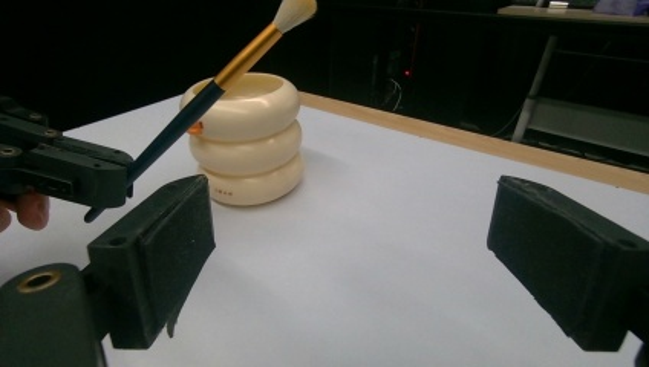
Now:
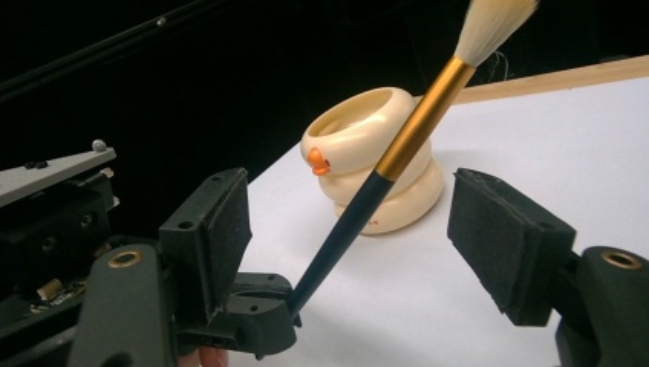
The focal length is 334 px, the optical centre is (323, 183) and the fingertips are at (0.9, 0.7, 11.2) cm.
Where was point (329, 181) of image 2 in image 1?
[199, 142]
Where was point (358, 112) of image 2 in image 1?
[247, 89]
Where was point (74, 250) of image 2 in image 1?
out of view
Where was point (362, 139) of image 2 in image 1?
[241, 115]
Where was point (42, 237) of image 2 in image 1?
out of view
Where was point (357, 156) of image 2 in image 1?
[232, 129]
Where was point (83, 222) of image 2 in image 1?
out of view
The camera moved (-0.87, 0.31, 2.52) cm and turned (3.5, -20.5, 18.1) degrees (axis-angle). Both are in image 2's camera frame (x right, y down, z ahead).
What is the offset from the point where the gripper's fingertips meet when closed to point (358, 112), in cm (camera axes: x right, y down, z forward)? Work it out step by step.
In image 1: (247, 89)
Lens distortion: small, but the parallax is too slight for a reliable depth
Depth ≈ 31.4 cm
Right of the camera = (x - centre x) * depth / focal length = (358 - 323) * 31.4 / 334 = 3.3 cm
Down from the camera = (y - centre y) * depth / focal length = (112 - 183) * 31.4 / 334 = -6.7 cm
Offset = (right, down, depth) - fingertips = (3.3, -6.7, 31.4) - (0.9, 0.7, 11.2) = (2.4, -7.4, 20.2) cm
Would closing now pinch that exact spot? no
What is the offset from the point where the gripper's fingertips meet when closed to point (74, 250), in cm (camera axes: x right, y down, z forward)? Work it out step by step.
In image 1: out of view, so can't triangulate
Depth ≈ 15.9 cm
Right of the camera = (x - centre x) * depth / focal length = (74 - 323) * 15.9 / 334 = -11.9 cm
Down from the camera = (y - centre y) * depth / focal length = (250 - 183) * 15.9 / 334 = 3.2 cm
Offset = (right, down, depth) - fingertips = (-11.9, 3.2, 15.9) - (0.9, 0.7, 11.2) = (-12.8, 2.5, 4.7) cm
Would closing now pinch that exact spot? no
